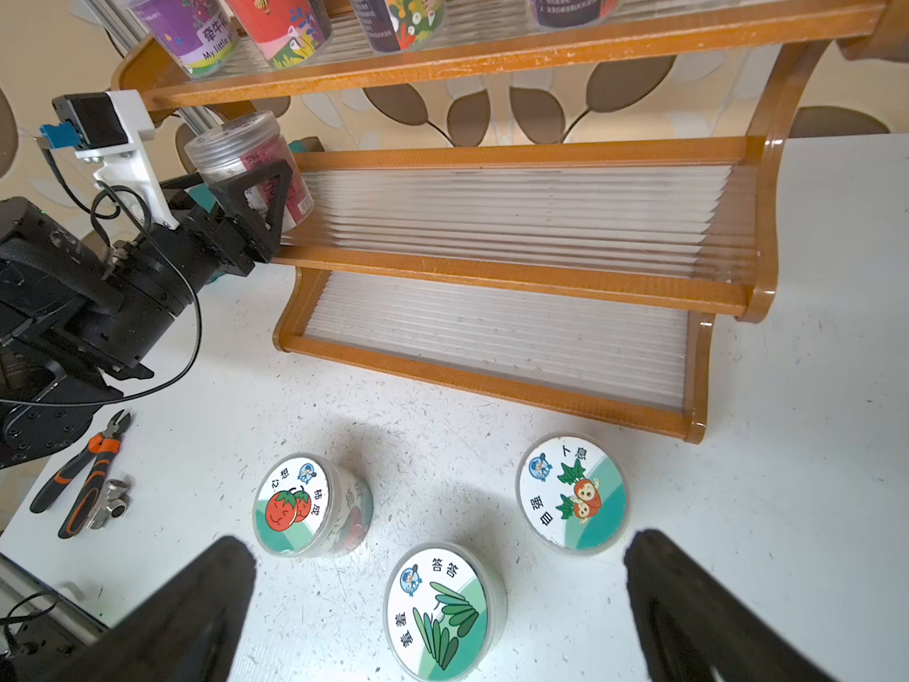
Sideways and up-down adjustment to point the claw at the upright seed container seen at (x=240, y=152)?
17.1 cm to the left, 7.3 cm up

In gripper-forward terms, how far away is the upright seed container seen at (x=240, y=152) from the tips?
Approximately 30.8 cm

